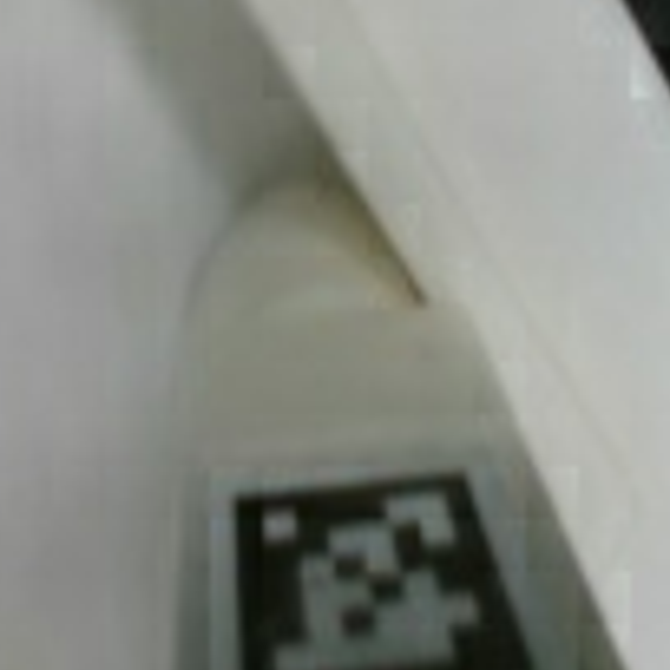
<question>Order the spot at (581, 141) and the spot at (101, 581) by distance to the camera: which is closest?
a. the spot at (581, 141)
b. the spot at (101, 581)</question>
<answer>a</answer>
<question>Order the spot at (338, 285) and the spot at (49, 180) by distance to the camera: which is closest?
a. the spot at (338, 285)
b. the spot at (49, 180)</question>
<answer>a</answer>
<question>Can you tell how far the spot at (620, 160) is from the camera?
a. 17.3 cm
b. 26.7 cm
c. 11.2 cm</question>
<answer>c</answer>
<question>Estimate, in the real 3D scene, the distance from the spot at (338, 285) to the spot at (49, 180).
a. 4.6 cm
b. 7.3 cm</question>
<answer>a</answer>
